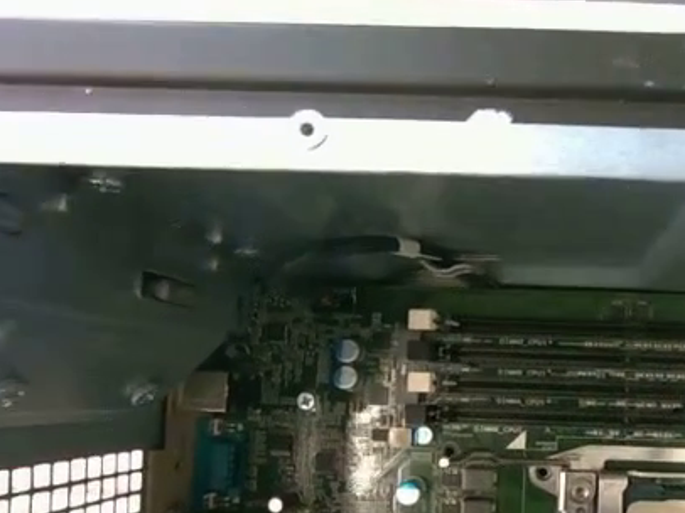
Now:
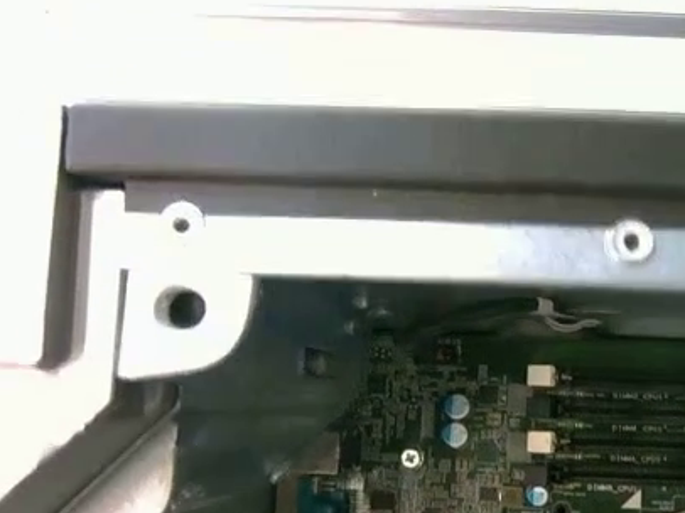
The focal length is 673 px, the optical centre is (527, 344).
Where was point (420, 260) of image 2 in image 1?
[127, 151]
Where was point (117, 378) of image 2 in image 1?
out of view
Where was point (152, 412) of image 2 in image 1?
out of view
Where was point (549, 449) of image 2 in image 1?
[428, 389]
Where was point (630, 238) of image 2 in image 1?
[309, 129]
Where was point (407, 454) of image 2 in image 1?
[303, 397]
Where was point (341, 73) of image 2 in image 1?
hidden
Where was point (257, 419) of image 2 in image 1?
[84, 331]
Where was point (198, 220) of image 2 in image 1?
out of view
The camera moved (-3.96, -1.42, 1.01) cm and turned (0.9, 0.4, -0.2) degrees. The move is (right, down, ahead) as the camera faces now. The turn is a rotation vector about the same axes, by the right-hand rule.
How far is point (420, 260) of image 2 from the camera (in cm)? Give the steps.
Match in image 1: (127, 151)
Lens distortion: small
Corrected for the turn = (127, 151) rotated by (-0.9, -0.4, 0.2) degrees = (123, 160)
Shift in x = 123 - 420 = -297 px
Pixels from centre = 123 - 527 = -404 px
Depth = (focal length * move right - pixels from centre * move ahead) / shift = (673 * (-3.96) - (-404) * 1.01) / (-297) = (-2665.08 - (-408.04)) / (-297) = -2257.04 / (-297) = 7.6 cm
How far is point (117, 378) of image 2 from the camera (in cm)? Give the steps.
Match in image 1: out of view, so can't triangulate
Estimated depth ~ 7.5 cm
